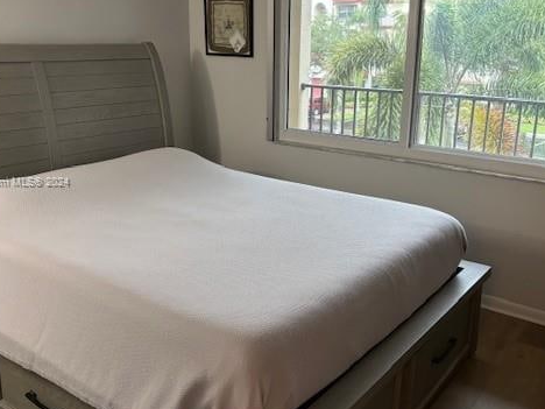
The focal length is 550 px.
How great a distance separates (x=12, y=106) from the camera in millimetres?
2737

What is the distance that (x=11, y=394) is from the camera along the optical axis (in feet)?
6.78

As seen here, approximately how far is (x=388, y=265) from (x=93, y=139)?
1944 mm

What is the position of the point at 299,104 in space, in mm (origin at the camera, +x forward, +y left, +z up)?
(3661, -185, 674)

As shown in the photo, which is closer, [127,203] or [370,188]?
[127,203]

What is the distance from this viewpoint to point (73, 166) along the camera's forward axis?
9.94 feet

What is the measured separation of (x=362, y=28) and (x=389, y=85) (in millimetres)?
385

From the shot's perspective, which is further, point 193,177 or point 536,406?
point 193,177

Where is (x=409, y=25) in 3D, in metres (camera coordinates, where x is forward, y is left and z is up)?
(2.96, -0.75, 0.99)

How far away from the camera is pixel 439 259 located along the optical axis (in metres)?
2.18

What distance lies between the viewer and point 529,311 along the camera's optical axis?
2880 mm

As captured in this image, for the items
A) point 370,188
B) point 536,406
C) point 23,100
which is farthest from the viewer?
point 370,188

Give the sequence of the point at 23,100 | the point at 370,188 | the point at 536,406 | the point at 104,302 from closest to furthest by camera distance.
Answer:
the point at 104,302 → the point at 536,406 → the point at 23,100 → the point at 370,188

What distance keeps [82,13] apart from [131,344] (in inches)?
90.3

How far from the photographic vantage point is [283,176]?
3653mm

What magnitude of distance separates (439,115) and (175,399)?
2311 mm

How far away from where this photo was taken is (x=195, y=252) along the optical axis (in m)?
1.97

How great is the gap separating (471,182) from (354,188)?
2.33 feet

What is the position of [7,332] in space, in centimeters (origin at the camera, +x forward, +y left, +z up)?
(191, 91, -44)

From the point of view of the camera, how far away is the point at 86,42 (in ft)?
10.5

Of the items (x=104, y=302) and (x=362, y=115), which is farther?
(x=362, y=115)

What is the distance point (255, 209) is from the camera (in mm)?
2477

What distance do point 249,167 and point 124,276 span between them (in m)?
2.15
